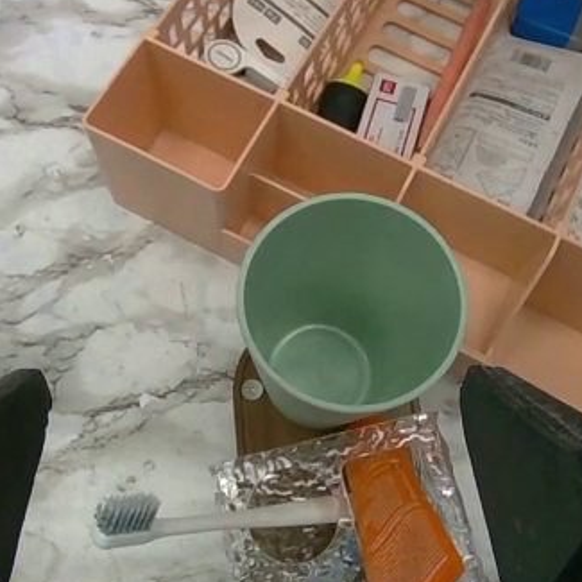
Would the orange tube be cut away before the middle if you cropped the photo bit by bit from its left side?
a) no
b) yes
-> a
Turning the image 90 degrees counterclockwise, in which half would the orange tube land, top or bottom?
a) bottom
b) top
-> b
